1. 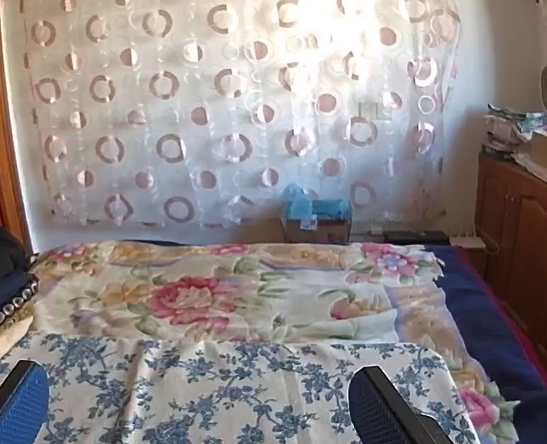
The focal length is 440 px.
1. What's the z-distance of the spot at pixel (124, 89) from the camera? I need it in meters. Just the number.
2.02
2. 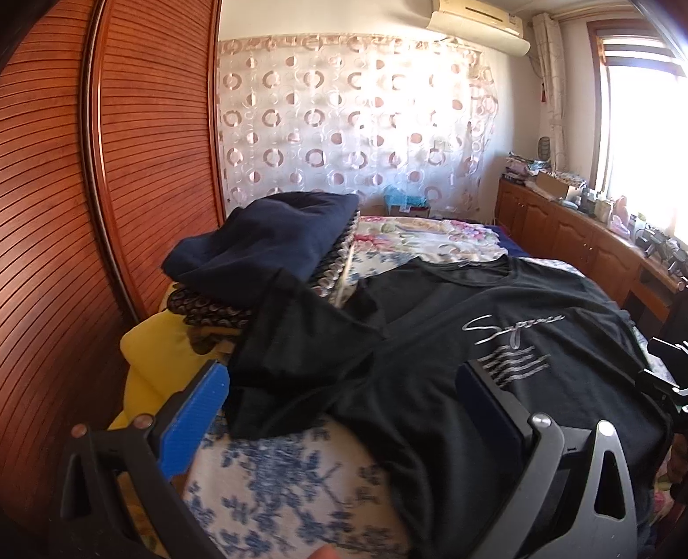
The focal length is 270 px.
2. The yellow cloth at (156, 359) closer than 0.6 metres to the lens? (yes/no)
yes
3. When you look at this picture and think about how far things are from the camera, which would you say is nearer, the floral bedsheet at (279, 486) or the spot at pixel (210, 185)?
floral bedsheet at (279, 486)
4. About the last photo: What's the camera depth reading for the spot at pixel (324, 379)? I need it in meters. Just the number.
0.22
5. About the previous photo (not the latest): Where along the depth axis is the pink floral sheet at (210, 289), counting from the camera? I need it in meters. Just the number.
1.25
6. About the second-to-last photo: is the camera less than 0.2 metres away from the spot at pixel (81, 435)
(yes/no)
no
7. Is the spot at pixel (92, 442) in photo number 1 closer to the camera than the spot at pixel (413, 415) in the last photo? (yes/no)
no
